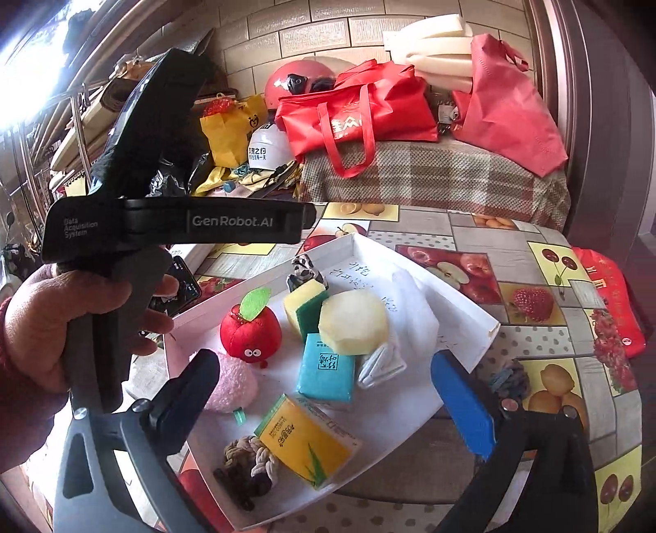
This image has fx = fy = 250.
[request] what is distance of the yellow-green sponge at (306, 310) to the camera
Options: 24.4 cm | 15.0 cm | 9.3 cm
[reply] 24.4 cm
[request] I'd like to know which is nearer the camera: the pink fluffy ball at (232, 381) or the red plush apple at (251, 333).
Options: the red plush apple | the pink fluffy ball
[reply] the pink fluffy ball
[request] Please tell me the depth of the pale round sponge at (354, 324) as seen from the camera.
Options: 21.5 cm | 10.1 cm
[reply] 21.5 cm
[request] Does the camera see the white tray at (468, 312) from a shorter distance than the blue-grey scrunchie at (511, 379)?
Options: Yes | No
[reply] No
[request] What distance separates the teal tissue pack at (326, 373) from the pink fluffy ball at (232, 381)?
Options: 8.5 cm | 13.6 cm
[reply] 8.5 cm
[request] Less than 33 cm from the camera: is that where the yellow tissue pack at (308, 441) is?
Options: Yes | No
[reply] Yes
